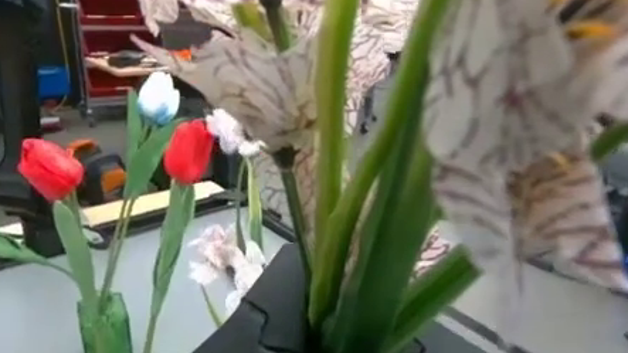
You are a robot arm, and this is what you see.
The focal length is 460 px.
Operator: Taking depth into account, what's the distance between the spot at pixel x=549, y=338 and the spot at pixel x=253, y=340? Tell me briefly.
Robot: ~221.4cm
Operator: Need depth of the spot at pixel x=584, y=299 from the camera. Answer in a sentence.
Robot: The depth is 220.6cm.
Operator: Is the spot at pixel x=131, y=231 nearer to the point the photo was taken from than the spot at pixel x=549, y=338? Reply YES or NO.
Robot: YES
